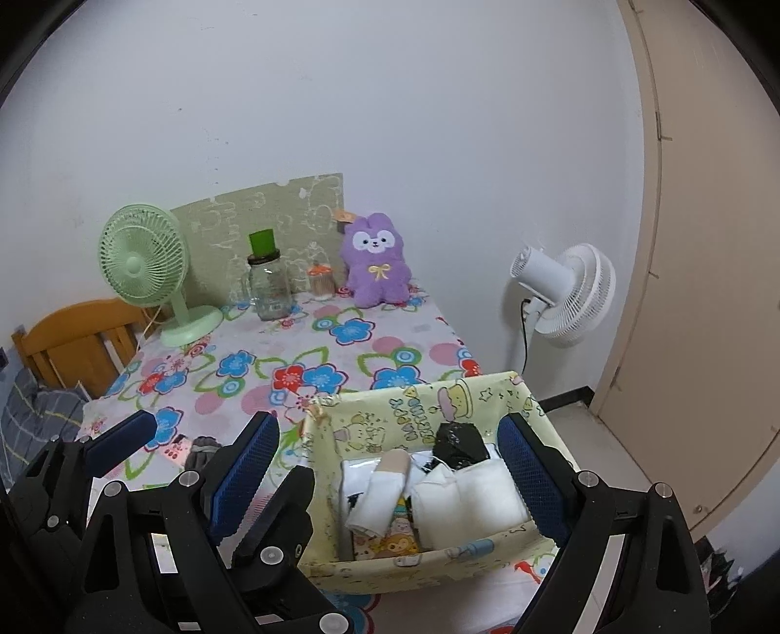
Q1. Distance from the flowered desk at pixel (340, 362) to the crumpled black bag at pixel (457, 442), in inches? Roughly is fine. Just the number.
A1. 10

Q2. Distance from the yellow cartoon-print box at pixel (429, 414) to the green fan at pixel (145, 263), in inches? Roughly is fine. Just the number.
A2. 21

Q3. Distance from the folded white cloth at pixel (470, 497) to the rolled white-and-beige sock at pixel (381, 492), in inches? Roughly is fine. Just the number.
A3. 3

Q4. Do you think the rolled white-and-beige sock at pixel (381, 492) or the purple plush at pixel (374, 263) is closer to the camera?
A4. rolled white-and-beige sock

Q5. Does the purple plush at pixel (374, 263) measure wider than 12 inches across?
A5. No

